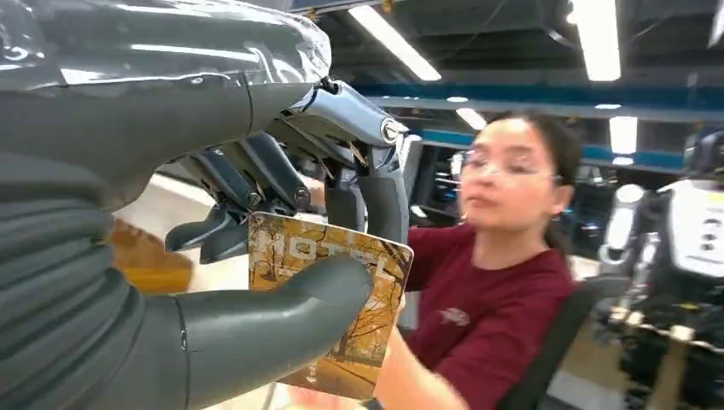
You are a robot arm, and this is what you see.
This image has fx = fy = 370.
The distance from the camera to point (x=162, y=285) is 2.5 ft.
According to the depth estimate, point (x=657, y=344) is 5.0 ft from the camera.
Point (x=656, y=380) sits 5.1 ft from the camera.
